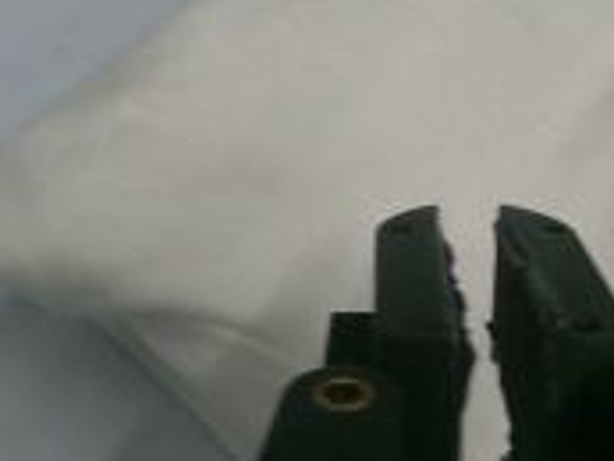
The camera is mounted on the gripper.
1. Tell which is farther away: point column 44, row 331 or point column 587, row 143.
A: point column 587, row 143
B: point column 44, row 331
A
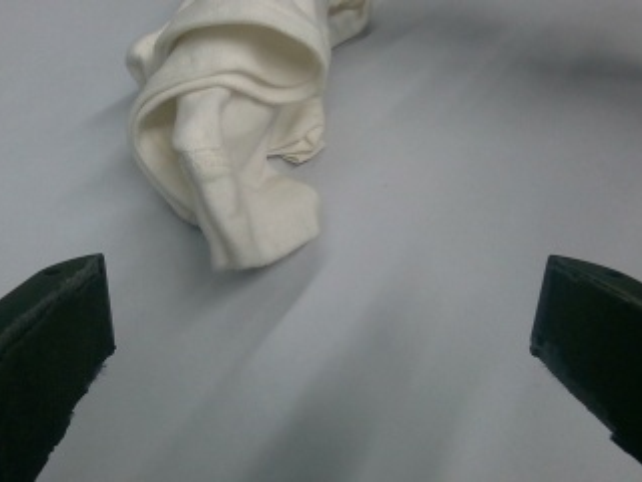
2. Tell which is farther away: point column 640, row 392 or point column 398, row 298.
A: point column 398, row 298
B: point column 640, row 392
A
